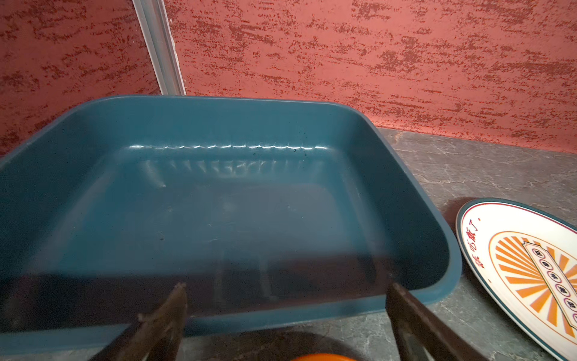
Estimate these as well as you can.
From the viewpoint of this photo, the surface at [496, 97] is 378 millimeters away.
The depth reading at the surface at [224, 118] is 283 millimeters.
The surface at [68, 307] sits 157 millimeters from the camera.
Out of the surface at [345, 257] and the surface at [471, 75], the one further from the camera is the surface at [471, 75].
